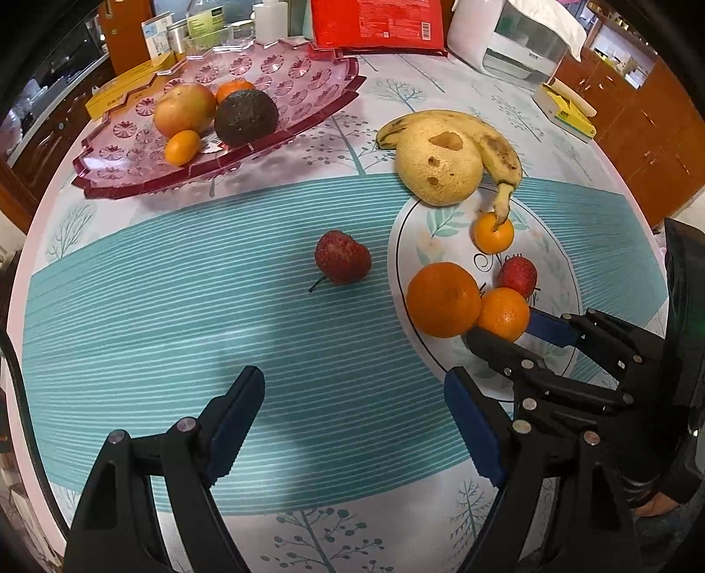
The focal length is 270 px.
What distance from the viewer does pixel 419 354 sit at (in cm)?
16.5

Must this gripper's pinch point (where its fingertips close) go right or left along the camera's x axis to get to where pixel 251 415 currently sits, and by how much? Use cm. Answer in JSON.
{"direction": "left", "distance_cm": 4.0}

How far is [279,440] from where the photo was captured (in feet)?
0.454

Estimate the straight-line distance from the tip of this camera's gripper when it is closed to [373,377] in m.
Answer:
0.033

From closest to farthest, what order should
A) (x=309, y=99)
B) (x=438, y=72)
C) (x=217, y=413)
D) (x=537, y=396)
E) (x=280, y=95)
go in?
(x=217, y=413)
(x=537, y=396)
(x=309, y=99)
(x=280, y=95)
(x=438, y=72)

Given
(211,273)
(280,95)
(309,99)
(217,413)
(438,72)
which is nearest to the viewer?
(217,413)

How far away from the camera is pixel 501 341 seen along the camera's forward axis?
137 mm

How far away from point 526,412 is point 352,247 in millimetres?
122

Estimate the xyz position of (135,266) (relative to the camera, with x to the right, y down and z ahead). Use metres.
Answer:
(-0.170, -0.026, 0.164)

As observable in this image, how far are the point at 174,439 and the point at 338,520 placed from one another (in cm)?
11.9

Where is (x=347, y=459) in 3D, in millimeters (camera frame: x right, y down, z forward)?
(-2, 93, 139)

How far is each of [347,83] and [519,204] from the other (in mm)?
200

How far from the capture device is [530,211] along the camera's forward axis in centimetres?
22.7

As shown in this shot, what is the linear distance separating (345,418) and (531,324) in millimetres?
139

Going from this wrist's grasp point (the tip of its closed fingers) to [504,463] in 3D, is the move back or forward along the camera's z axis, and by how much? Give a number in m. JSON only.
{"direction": "back", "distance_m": 0.072}

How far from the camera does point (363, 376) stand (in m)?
0.157

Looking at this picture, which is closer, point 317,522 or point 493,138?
point 317,522

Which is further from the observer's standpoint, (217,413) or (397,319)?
(397,319)

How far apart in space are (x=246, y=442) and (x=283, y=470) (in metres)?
0.027

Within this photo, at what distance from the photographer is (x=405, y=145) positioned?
6.79 inches

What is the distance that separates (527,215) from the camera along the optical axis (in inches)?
8.81

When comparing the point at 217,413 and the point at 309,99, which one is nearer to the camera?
the point at 217,413

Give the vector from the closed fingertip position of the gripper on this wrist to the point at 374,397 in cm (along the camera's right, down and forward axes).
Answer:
(1.4, 2.4, 2.3)

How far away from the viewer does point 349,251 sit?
0.148 m

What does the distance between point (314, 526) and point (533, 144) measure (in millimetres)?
499

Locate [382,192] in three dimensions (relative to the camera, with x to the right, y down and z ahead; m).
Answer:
(0.026, -0.086, 0.208)

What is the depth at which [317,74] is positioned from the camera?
0.670 feet
